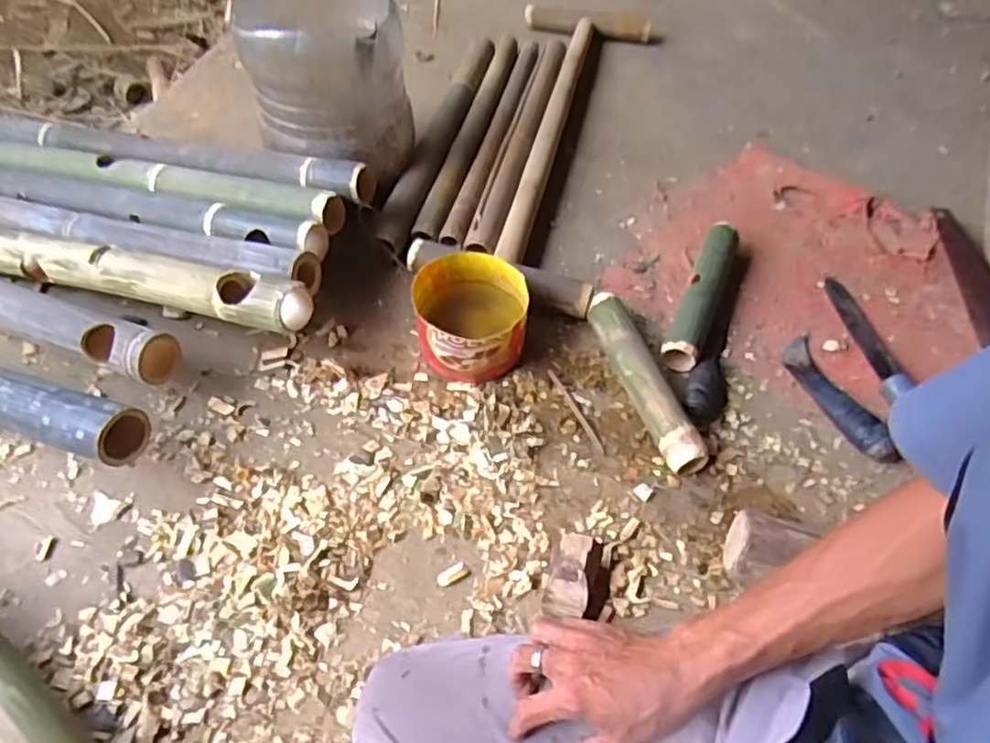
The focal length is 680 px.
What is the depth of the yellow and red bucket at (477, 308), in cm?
91.2
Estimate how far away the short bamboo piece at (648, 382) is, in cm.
87.9
